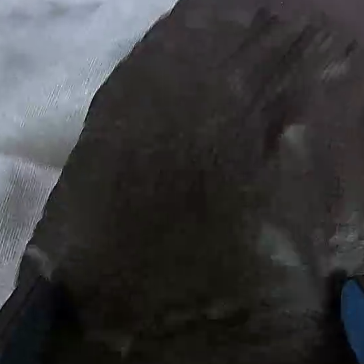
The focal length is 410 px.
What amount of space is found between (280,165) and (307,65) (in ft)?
0.176

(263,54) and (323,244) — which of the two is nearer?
(323,244)

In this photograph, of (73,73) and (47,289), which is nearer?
(47,289)

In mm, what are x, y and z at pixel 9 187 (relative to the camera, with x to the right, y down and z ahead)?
(-86, 3, 192)

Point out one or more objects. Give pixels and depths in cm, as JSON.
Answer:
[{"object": "dark garment", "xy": [329, 145], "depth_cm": 13.5}]

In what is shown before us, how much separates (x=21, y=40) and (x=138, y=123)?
0.209 m

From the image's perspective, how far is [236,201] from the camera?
0.126m

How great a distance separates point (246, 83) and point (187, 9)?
5.9 cm

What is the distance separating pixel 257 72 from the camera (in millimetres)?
156

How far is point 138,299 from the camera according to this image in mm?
113

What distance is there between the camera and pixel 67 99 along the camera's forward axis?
23.1 cm

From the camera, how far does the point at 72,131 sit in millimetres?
214

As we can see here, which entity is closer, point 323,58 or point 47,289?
point 47,289

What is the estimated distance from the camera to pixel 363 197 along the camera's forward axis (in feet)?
0.407

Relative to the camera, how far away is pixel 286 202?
125mm

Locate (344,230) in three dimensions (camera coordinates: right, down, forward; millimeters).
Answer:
(50, 15, 121)

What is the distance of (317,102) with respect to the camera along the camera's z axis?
0.483ft
